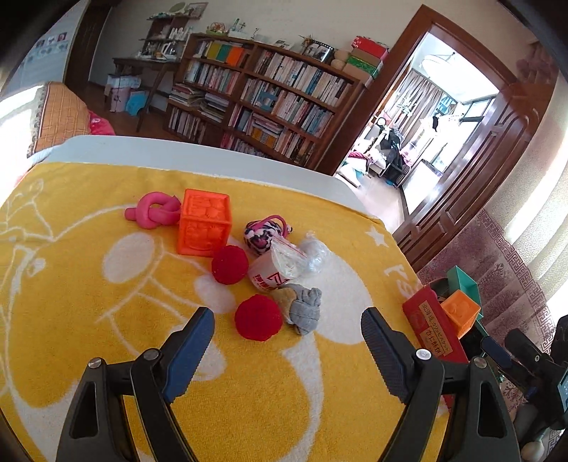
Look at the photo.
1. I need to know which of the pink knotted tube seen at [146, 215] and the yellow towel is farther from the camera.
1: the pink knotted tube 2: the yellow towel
1
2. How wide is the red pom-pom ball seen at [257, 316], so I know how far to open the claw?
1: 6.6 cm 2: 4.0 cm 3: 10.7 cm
2
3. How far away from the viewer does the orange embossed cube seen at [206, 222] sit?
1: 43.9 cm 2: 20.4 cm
2
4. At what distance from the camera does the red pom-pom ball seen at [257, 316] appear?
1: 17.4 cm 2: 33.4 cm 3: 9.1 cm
1
